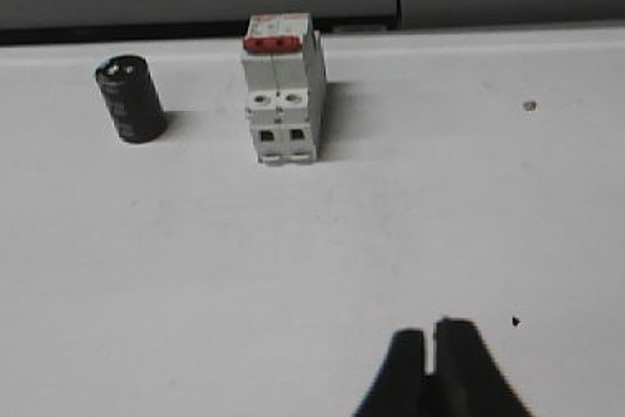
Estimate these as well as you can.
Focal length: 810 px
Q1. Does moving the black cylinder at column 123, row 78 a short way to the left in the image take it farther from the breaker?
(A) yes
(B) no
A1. A

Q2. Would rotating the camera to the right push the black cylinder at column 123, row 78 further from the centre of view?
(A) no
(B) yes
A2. B

